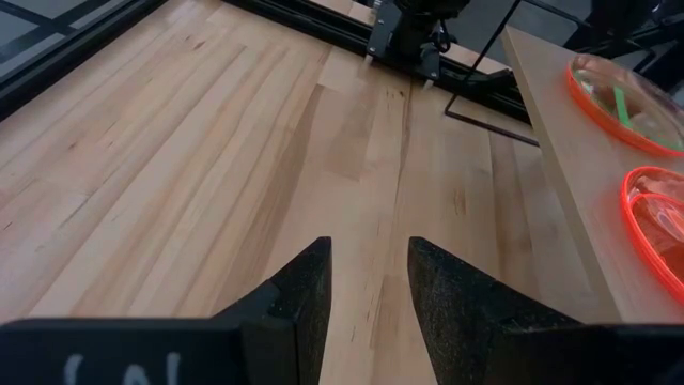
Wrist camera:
Say which is nearer to the lens: pixel (89, 135) or pixel (624, 251).
Answer:
pixel (624, 251)
Where along the depth axis is pixel (259, 137), counting from the camera (inches)?
Answer:
15.9 inches
what depth is pixel (117, 159) at
Give it in inches.
Answer:
13.1 inches
